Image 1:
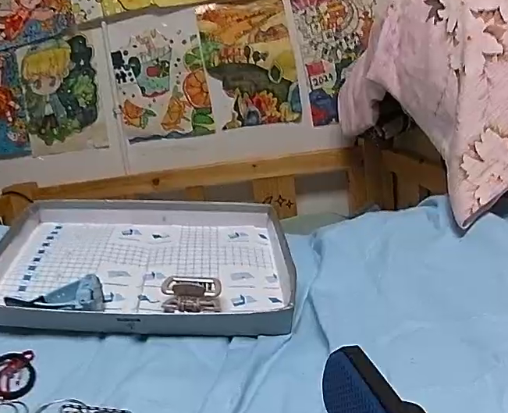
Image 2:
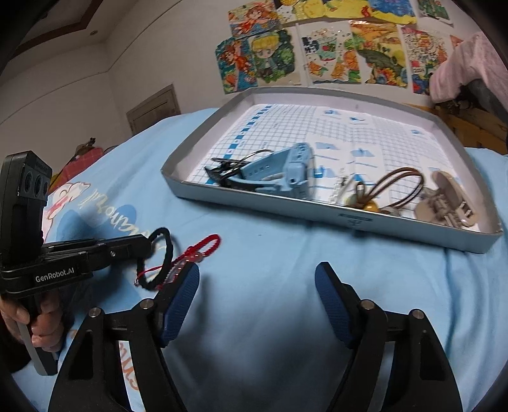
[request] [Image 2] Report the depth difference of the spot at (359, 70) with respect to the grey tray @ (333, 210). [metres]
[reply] 0.533 m
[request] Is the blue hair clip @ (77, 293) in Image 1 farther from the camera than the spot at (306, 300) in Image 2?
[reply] yes
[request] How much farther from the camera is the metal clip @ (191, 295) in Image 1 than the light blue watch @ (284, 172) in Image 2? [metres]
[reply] 0.338 m
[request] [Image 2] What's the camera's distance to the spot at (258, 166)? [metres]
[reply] 0.163 m
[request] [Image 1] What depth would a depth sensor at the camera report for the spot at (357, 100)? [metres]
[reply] 1.158 m
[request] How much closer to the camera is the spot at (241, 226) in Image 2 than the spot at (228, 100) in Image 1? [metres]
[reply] 1.188 m
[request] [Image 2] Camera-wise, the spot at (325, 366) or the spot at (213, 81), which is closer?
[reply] the spot at (325, 366)
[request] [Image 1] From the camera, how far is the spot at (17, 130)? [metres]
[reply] 1.359 m
